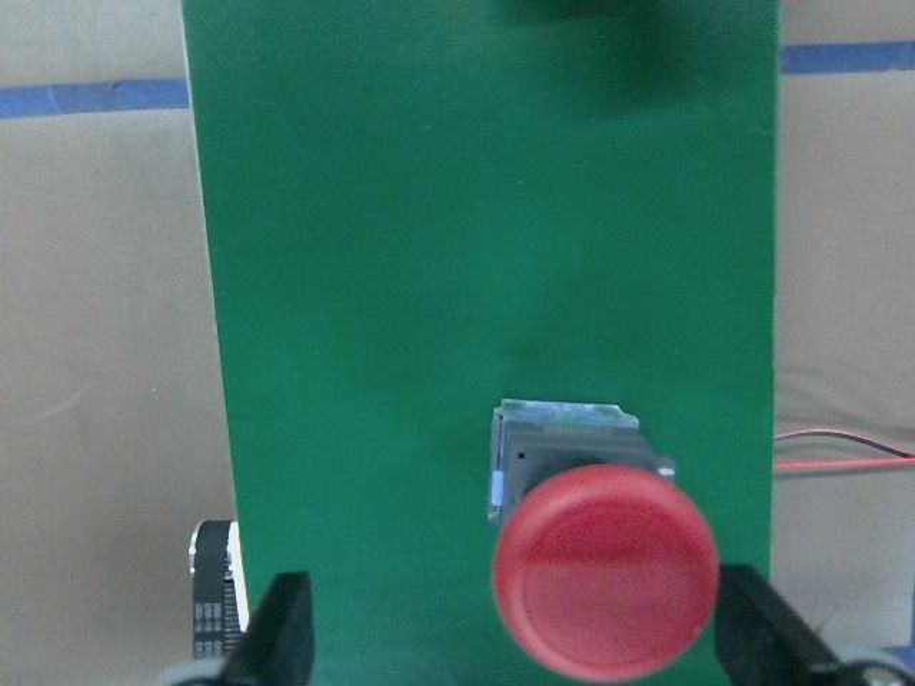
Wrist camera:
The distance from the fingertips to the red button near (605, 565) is 3.8 cm.
